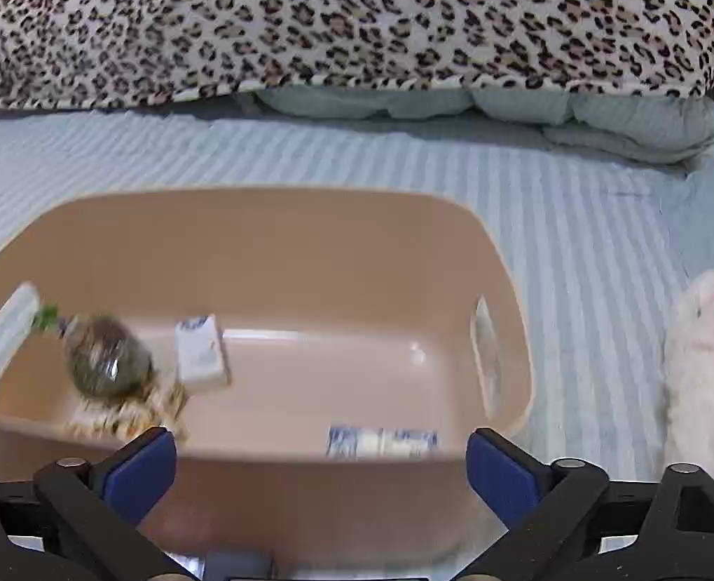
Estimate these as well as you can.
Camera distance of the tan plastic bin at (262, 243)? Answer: 34.1 centimeters.
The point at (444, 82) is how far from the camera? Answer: 60.8 centimeters.
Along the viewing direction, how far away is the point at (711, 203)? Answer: 53.6 centimeters.
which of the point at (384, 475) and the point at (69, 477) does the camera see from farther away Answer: The point at (384, 475).
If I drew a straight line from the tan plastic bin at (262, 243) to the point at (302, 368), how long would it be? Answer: 8.7 centimeters.
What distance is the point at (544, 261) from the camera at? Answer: 44.9 centimeters.
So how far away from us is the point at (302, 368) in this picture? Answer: 34.8 centimeters.
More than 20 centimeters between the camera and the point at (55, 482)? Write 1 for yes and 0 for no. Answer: 0
